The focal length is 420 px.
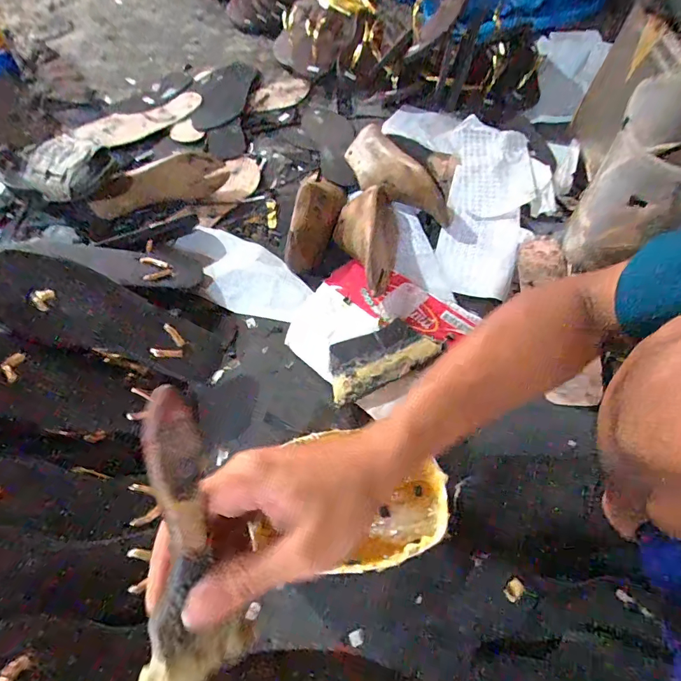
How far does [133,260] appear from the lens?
582mm

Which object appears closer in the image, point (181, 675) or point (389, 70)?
point (181, 675)

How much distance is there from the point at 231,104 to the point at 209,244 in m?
0.372

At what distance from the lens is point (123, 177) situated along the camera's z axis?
2.222ft

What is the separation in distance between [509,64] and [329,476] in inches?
42.41

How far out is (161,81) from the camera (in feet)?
2.992

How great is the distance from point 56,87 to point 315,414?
37.26 inches

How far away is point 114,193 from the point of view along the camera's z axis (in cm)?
68.2

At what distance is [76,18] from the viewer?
1037 mm

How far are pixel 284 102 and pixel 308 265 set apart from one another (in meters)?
0.489

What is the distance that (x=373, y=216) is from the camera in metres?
0.620

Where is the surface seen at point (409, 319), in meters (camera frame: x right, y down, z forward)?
(0.098, -0.030, 0.590)

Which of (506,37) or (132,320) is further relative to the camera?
(506,37)

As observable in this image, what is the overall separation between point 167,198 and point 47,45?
0.639 m

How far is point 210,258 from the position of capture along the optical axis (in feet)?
2.119

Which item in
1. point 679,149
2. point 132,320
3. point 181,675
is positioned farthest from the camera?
point 679,149

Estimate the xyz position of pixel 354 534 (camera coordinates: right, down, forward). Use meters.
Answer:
(0.008, 0.103, 0.221)

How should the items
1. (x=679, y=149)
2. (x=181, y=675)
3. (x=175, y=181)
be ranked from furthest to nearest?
(x=175, y=181), (x=679, y=149), (x=181, y=675)

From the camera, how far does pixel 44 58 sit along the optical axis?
3.082 feet

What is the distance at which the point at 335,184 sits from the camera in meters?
0.745

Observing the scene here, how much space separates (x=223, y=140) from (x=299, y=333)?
17.79 inches

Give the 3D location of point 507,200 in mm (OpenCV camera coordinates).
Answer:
(284, -239, 710)

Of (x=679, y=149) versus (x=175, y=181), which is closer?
(x=679, y=149)
